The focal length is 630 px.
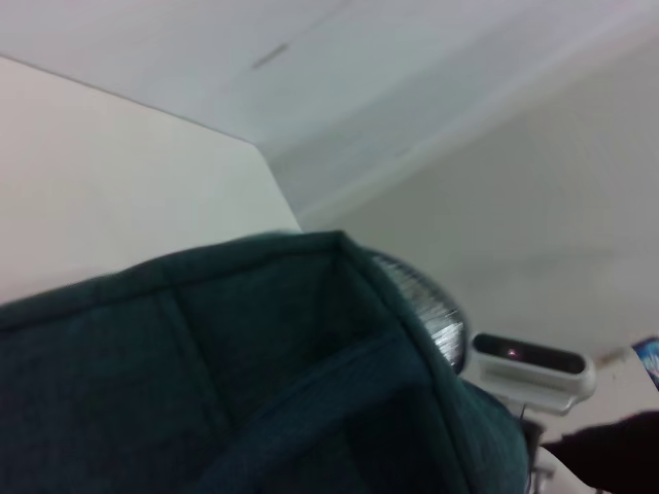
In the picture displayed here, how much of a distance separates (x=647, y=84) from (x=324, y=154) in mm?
842

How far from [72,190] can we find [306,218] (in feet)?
3.42

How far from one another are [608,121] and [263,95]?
103.6 centimetres

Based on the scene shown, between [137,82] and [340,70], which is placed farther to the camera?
[340,70]

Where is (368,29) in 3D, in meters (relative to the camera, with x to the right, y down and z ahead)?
(0.050, -0.247, 0.704)

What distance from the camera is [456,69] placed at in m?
0.97

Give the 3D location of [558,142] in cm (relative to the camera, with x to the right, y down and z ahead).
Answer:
(55.9, -25.6, 150.4)

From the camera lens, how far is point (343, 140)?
3.483ft

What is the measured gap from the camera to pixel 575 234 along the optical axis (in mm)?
1521

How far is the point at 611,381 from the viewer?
1.55 meters

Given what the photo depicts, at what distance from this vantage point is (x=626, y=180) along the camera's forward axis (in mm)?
1481

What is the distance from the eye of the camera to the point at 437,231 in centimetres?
158.8

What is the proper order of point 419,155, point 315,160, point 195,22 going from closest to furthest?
point 195,22
point 315,160
point 419,155

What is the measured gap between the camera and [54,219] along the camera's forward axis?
1.439 ft

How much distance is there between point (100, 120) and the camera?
22.08 inches

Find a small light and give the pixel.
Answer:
(512, 353)

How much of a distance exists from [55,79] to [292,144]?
48.0cm
